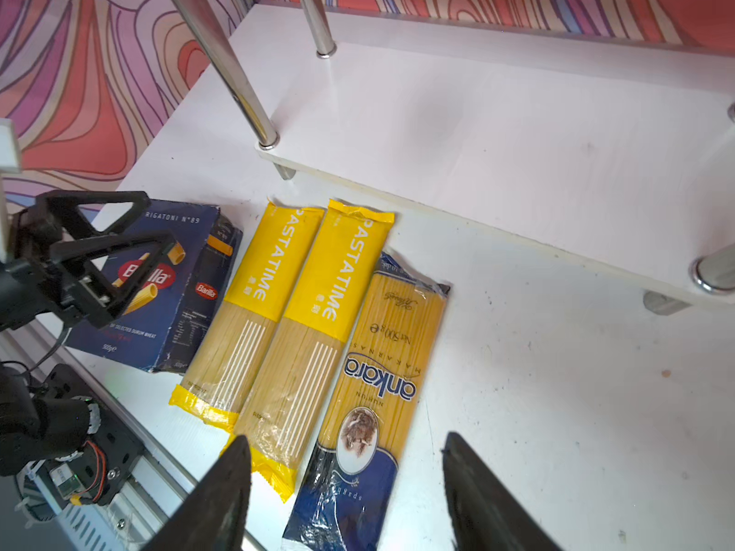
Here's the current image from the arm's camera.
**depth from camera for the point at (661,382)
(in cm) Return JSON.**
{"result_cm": 30}

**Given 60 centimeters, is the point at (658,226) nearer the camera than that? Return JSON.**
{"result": true}

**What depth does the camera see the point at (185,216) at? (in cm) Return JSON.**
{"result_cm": 38}

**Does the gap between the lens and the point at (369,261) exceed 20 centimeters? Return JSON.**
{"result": true}

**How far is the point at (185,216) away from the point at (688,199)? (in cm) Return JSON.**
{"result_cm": 52}

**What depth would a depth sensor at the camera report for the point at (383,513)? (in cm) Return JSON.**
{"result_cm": 29}

